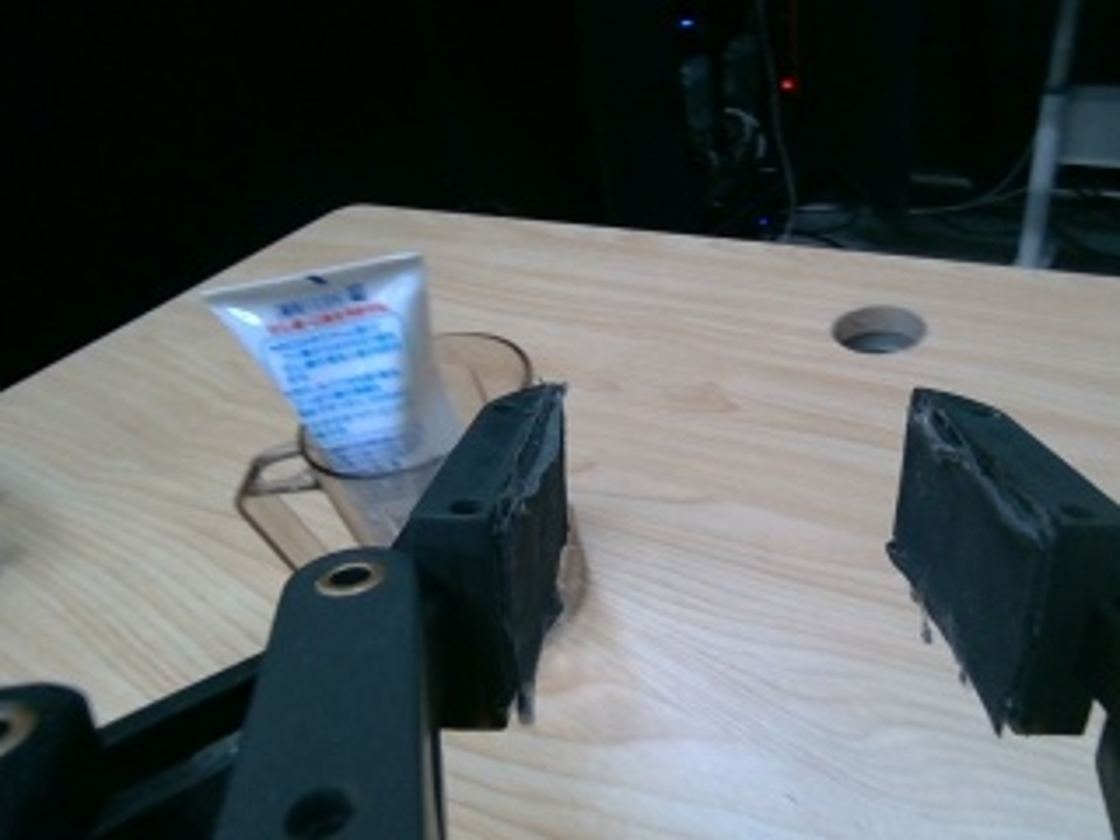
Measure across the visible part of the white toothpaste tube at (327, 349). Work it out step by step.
Actual size ≈ 5.7 cm
Edge pixels: (311, 274), (355, 472)
Size in the image = sqrt((355 - 311)^2 + (472 - 274)^2) = 203 px
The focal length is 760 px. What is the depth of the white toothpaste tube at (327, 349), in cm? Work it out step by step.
Depth = focal length * actual size / size in the image = 760 * 5.7 / 203 = 21.3 cm
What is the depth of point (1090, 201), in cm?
182.4
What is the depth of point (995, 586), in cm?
7.8
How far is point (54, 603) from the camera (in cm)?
35.0
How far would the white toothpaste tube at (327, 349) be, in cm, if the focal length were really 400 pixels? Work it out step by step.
Depth = focal length * actual size / size in the image = 400 * 5.7 / 203 = 11.2 cm
